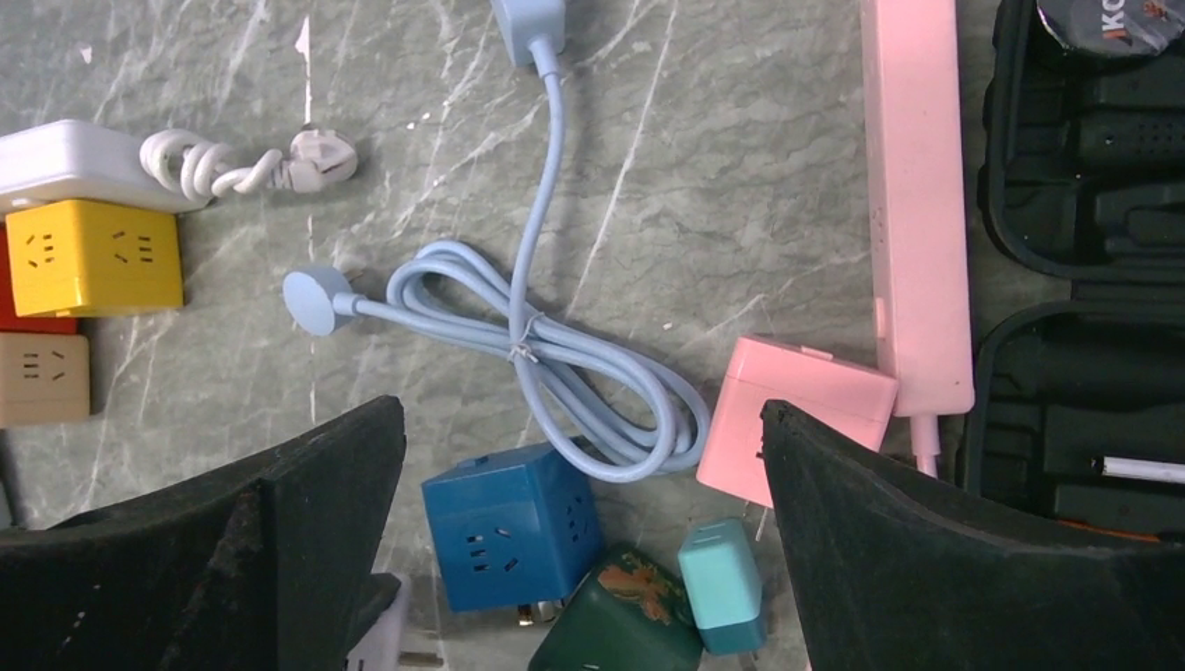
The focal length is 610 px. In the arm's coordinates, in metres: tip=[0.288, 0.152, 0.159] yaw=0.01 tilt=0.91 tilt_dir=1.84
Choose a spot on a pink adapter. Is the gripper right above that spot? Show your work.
Pink adapter: at (815, 383)
Going straight down, the gripper lands at: (692, 370)
Offset right in the picture ≈ 0.055 m
Offset up in the picture ≈ 0.000 m
Picture right, in the arm's axes = (cos(yaw), sin(yaw)) = (cos(0.01), sin(0.01)) = (1.000, 0.010)
Picture up, in the arm's axes = (-sin(yaw), cos(yaw)) = (-0.010, 1.000)
Move = offset right * picture right + offset up * picture up = 0.055 * (1.000, 0.010) + 0.000 * (-0.010, 1.000) = (0.055, 0.001) m
Target = tip + move = (0.288, 0.152) + (0.055, 0.001) = (0.343, 0.153) m
Length of the move = sqrt(0.055^2 + 0.001^2) = 0.055 m
Lined up (within 0.02 m)? 0.055 >= 0.02, so no
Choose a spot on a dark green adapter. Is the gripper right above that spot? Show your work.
Dark green adapter: at (615, 636)
Going straight down, the gripper lands at: (692, 370)
Offset right in the picture ≈ -0.020 m
Offset up in the picture ≈ -0.104 m
Picture right, in the arm's axes = (cos(yaw), sin(yaw)) = (cos(0.01), sin(0.01)) = (1.000, 0.010)
Picture up, in the arm's axes = (-sin(yaw), cos(yaw)) = (-0.010, 1.000)
Move = offset right * picture right + offset up * picture up = -0.020 * (1.000, 0.010) + (-0.104) * (-0.010, 1.000) = (-0.019, -0.104) m
Target = tip + move = (0.288, 0.152) + (-0.019, -0.104) = (0.269, 0.048) m
Length of the move = sqrt((-0.019)^2 + (-0.104)^2) = 0.106 m
Lined up (within 0.02 m)? 0.106 >= 0.02, so no
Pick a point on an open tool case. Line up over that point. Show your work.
Open tool case: at (1090, 280)
Going straight down, the gripper lands at: (692, 370)
Offset right in the picture ≈ 0.152 m
Offset up in the picture ≈ 0.038 m
Picture right, in the arm's axes = (cos(yaw), sin(yaw)) = (cos(0.01), sin(0.01)) = (1.000, 0.010)
Picture up, in the arm's axes = (-sin(yaw), cos(yaw)) = (-0.010, 1.000)
Move = offset right * picture right + offset up * picture up = 0.152 * (1.000, 0.010) + 0.038 * (-0.010, 1.000) = (0.152, 0.040) m
Target = tip + move = (0.288, 0.152) + (0.152, 0.040) = (0.440, 0.192) m
Length of the move = sqrt(0.152^2 + 0.040^2) = 0.157 m
Lined up before the move (within 0.02 m)? 0.157 >= 0.02, so no
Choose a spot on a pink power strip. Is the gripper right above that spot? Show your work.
Pink power strip: at (915, 210)
Going straight down, the gripper lands at: (692, 370)
Offset right in the picture ≈ 0.091 m
Offset up in the picture ≈ 0.064 m
Picture right, in the arm's axes = (cos(yaw), sin(yaw)) = (cos(0.01), sin(0.01)) = (1.000, 0.010)
Picture up, in the arm's axes = (-sin(yaw), cos(yaw)) = (-0.010, 1.000)
Move = offset right * picture right + offset up * picture up = 0.091 * (1.000, 0.010) + 0.064 * (-0.010, 1.000) = (0.090, 0.065) m
Target = tip + move = (0.288, 0.152) + (0.090, 0.065) = (0.378, 0.217) m
Length of the move = sqrt(0.090^2 + 0.065^2) = 0.111 m
Lined up (within 0.02 m)? 0.111 >= 0.02, so no
